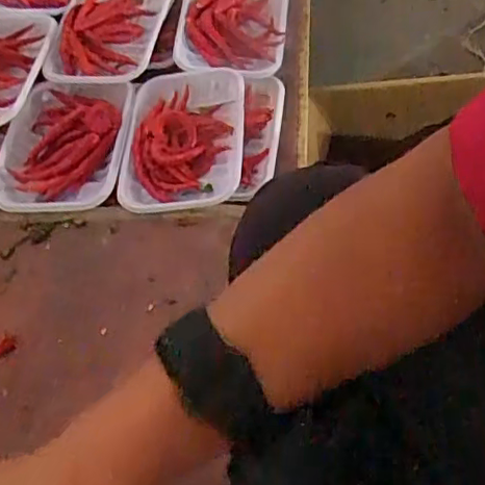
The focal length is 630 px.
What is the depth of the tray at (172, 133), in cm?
50.4
